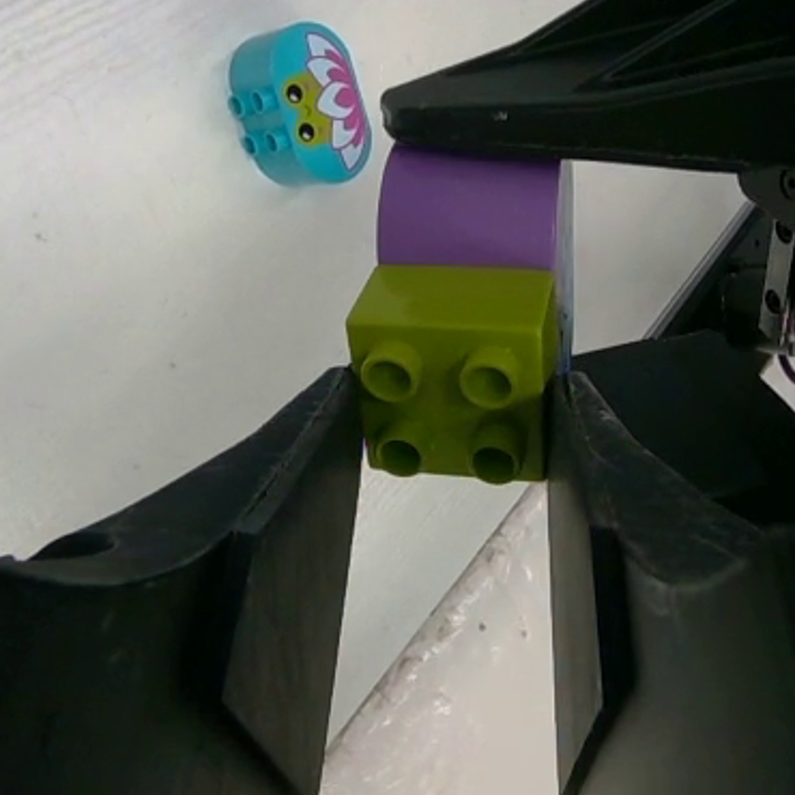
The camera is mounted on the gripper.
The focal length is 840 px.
Query: A robot must reject the incorrect claim about distance to the camera. Which does it reject: the lego at (297, 104) is nearer or the purple brick at (454, 211) is nearer?
A. the lego is nearer
B. the purple brick is nearer
Result: A
Query: Which object has less sideways clearance from the picture's left border, the lime green brick at (454, 344) or the lego at (297, 104)?
A. the lego
B. the lime green brick
Result: A
Query: Which way do you tap the lego at (297, 104), left or right in this view, to close the gap between it and the purple brick at (454, 211)?
A. left
B. right
Result: B
Query: Is it false that the lego at (297, 104) is smaller than the purple brick at (454, 211) in real life?
A. no
B. yes
Result: B
